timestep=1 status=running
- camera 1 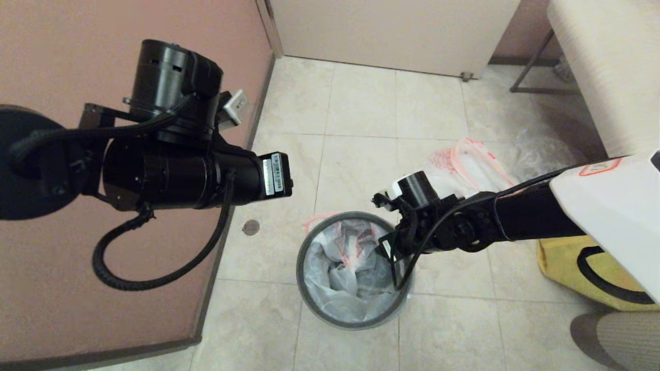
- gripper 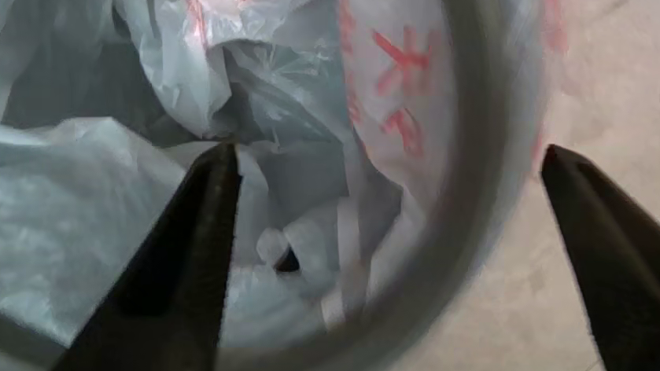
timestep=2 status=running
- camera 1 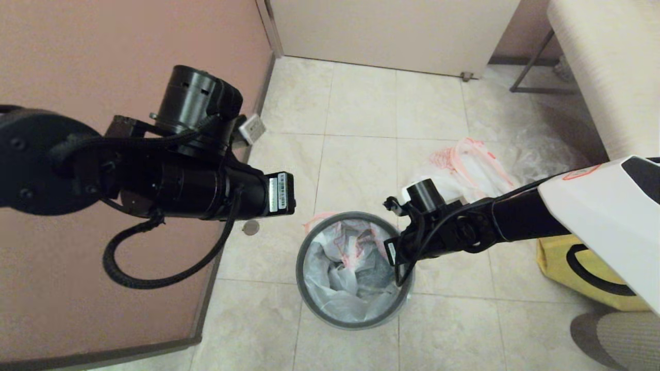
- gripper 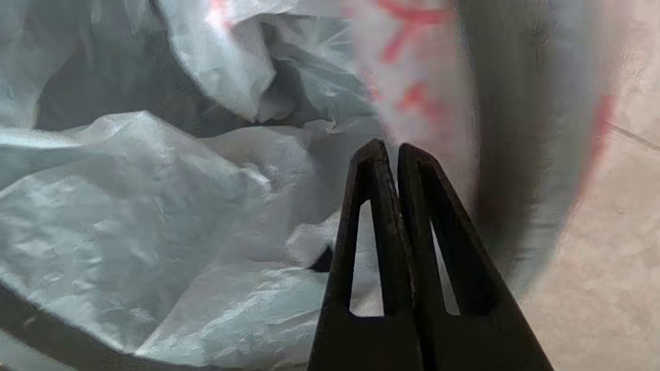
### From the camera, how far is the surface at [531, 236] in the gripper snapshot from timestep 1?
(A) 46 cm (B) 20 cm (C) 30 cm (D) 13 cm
A

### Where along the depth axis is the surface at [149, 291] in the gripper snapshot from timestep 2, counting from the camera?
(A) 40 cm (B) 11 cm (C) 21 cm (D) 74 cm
C

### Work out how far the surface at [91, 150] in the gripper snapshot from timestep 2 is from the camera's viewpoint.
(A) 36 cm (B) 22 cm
B

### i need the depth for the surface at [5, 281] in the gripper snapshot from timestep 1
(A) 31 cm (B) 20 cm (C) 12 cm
B

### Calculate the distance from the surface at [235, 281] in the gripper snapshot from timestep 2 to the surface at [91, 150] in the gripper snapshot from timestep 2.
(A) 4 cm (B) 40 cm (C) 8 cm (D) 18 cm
C

